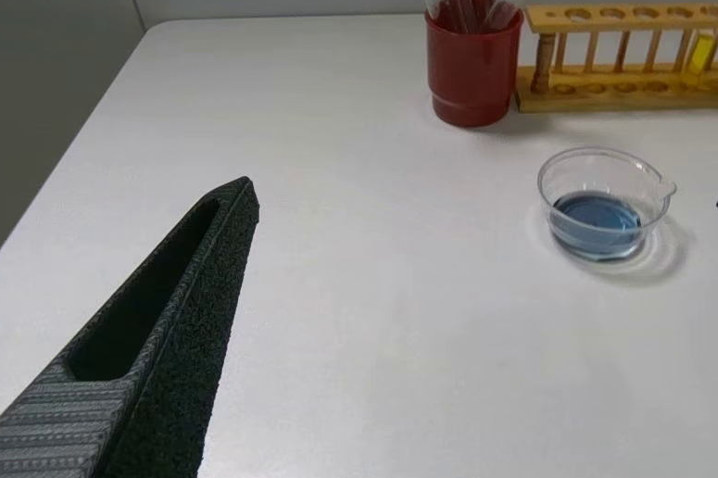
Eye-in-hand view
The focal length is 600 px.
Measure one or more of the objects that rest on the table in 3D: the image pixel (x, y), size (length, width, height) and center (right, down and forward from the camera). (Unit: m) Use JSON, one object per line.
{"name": "clear glass dish", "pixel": [599, 204], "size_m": [0.100, 0.097, 0.026], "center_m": [0.178, -0.030, 0.405]}

